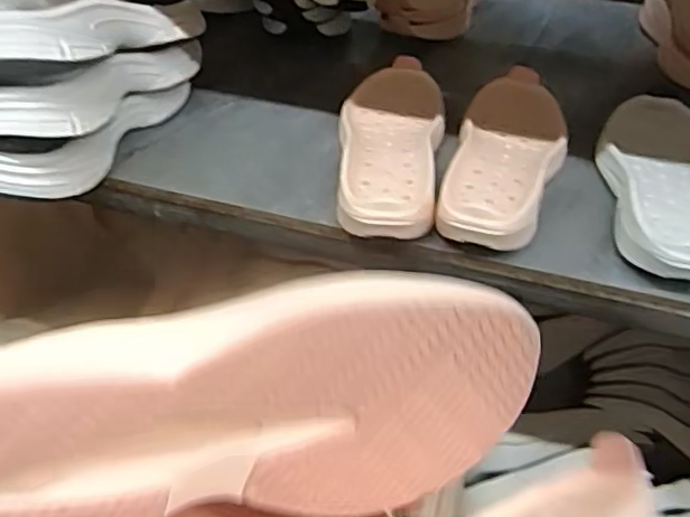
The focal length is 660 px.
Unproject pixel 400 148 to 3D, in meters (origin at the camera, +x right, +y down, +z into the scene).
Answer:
(0.054, -0.107, 0.640)

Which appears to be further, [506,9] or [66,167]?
[506,9]

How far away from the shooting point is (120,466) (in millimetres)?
253

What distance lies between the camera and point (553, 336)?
1.059 metres

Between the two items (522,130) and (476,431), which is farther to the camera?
(522,130)

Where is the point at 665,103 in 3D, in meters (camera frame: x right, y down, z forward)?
(0.346, -0.167, 0.707)

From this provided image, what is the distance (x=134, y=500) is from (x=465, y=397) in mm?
141

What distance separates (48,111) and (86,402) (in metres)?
0.395

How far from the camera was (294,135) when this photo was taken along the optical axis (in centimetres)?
69.9

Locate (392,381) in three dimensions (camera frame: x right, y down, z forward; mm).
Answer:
(19, 50, 267)

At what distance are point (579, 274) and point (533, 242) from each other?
4.9 centimetres

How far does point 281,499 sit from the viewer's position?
27.6cm

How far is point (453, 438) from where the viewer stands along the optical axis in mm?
292

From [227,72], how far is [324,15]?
7.77 inches

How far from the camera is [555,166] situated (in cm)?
64.1

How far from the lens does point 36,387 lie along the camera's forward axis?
22.8 centimetres

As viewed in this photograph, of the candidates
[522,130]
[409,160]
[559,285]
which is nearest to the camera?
[559,285]

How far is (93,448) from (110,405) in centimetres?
2.3

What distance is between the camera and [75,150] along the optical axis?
0.594 meters

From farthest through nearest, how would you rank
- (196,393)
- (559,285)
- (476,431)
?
(559,285) → (476,431) → (196,393)

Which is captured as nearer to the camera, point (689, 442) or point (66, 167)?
point (66, 167)

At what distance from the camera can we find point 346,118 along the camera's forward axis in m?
0.682

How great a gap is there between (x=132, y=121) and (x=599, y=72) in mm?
579
